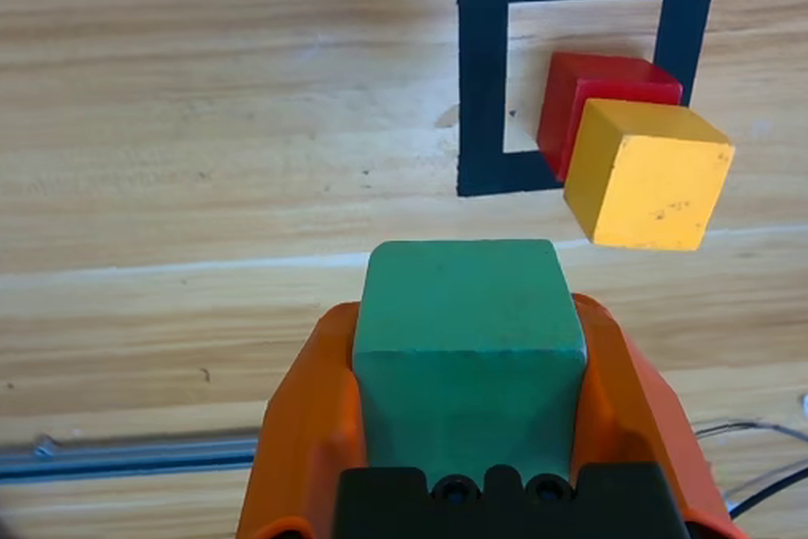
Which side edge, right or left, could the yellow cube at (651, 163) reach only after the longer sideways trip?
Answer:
left
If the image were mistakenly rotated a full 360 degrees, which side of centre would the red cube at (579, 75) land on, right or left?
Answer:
right
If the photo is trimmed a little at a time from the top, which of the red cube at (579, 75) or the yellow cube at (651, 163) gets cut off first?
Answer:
the red cube
